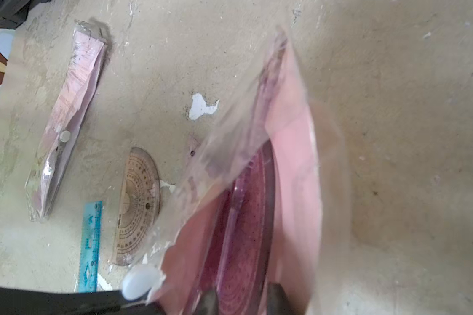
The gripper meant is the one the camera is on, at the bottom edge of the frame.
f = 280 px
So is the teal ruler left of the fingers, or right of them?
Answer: left
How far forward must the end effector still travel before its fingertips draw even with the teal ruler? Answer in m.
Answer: 0.157 metres
